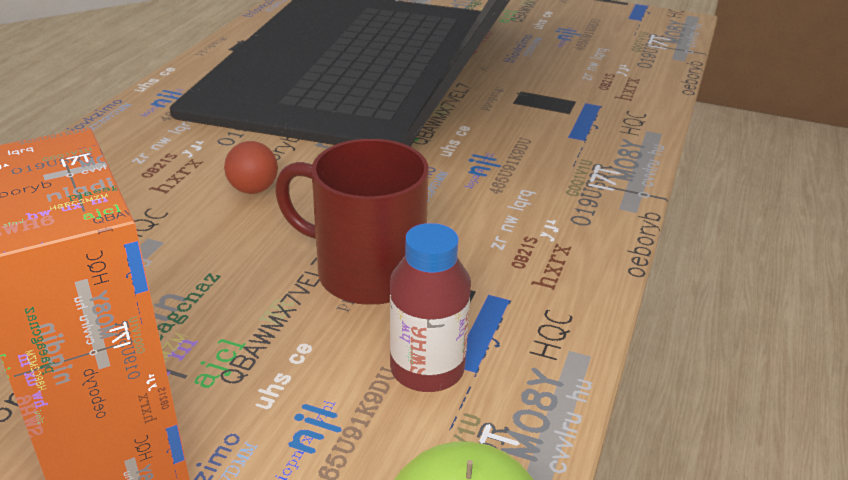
Comparing the laptop near (341, 70) and the ball near (250, 167), the smaller distance from the camera belongs to the ball.
In camera coordinates, the mug near (360, 223) has a depth of 54.6 centimetres.
Of the bottle near (429, 311) and point (217, 65), the one nearer the lens is the bottle near (429, 311).
Straight-line distance, the mug near (360, 223) to the laptop near (341, 70): 36.0 centimetres.
The z-distance from the camera to point (373, 307) is 58.3 centimetres.
distance from point (643, 231) to the ball near (250, 167) is roughly 31.4 centimetres
The actual distance between point (137, 300) and the bottle near (429, 311) is close to 17.5 centimetres.
